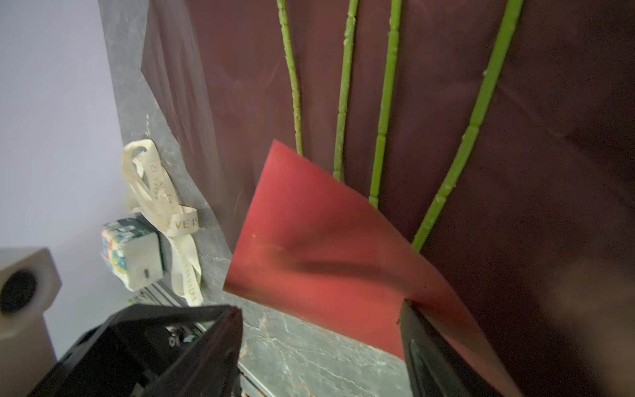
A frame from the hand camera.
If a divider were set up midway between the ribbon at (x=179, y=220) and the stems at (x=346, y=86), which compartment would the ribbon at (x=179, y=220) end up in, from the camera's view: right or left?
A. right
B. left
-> B
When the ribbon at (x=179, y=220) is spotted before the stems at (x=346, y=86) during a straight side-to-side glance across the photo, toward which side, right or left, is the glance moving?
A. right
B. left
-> A
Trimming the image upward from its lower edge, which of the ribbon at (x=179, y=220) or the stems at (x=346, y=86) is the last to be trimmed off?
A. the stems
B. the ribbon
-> A
